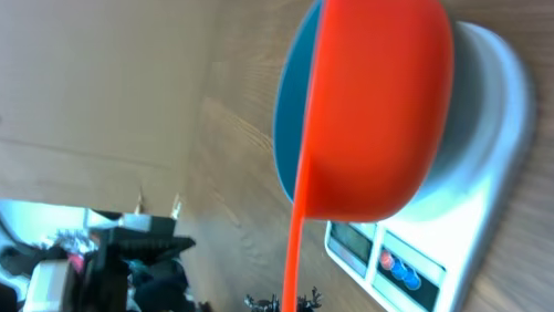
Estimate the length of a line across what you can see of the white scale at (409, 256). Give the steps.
Actual size ≈ 19.8 cm
Edge pixels: (376, 300), (524, 68)
Apparent size = √((524 - 376)² + (300 - 68)²) = 275 px
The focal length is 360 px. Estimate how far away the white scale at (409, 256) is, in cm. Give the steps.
Distance from the camera = focal length · actual size / apparent size = 360 · 19.8 / 275 = 25.9 cm
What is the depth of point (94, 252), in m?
0.341
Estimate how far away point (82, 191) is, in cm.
95.3
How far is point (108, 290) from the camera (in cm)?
33.6
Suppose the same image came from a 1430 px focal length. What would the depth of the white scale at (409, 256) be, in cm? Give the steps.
Distance from the camera = focal length · actual size / apparent size = 1430 · 19.8 / 275 = 103.0 cm
